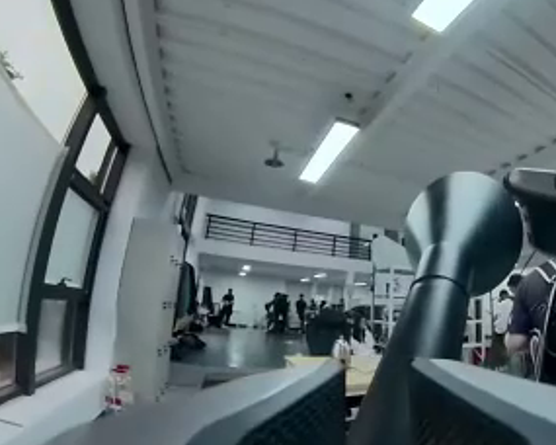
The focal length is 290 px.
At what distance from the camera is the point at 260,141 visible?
3302 millimetres

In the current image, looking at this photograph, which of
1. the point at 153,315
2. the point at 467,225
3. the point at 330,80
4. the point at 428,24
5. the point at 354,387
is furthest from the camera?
the point at 153,315

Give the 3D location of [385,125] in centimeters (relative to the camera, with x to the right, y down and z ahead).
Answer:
(98.8, -94.0, 260.2)

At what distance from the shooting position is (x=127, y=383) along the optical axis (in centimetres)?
247.2

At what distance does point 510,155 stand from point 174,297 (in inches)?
162.92

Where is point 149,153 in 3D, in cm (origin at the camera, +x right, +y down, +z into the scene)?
(-138.9, -71.5, 317.2)

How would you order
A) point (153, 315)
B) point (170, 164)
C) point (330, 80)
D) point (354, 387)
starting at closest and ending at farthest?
point (354, 387) < point (330, 80) < point (153, 315) < point (170, 164)

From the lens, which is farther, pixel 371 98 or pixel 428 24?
pixel 371 98

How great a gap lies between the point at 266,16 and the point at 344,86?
2.731 ft

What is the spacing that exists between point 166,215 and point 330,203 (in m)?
2.416

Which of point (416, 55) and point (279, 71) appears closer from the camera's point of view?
point (416, 55)

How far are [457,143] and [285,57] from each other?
189.8 centimetres

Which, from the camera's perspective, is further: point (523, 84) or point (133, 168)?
point (133, 168)

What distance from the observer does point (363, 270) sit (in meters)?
5.201

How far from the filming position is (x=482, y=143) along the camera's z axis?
2464 millimetres

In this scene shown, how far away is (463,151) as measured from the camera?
2677 millimetres

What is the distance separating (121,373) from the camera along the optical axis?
2468 millimetres

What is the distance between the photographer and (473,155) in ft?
8.851

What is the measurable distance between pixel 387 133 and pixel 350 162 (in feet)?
2.548

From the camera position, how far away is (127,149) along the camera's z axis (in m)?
3.127

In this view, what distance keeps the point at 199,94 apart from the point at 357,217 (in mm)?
2907

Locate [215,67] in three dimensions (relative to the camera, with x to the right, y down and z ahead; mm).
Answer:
(-550, -1226, 2289)

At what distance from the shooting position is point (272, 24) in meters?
1.788
